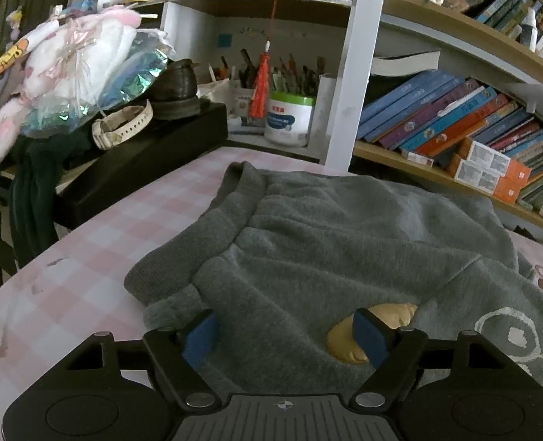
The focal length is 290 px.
Report the depth value at pixel <63, 333>.
Estimated at 13.1 cm.

How distant is pixel <161, 346> from pixel <57, 322>?
Roughly 11.6 cm in a straight line.

Which is closer: pixel <407, 125>, pixel <141, 194>?
Pixel <141, 194> is closer.

What's the depth of pixel <57, 322> in this frame?
13.6 cm, roughly.

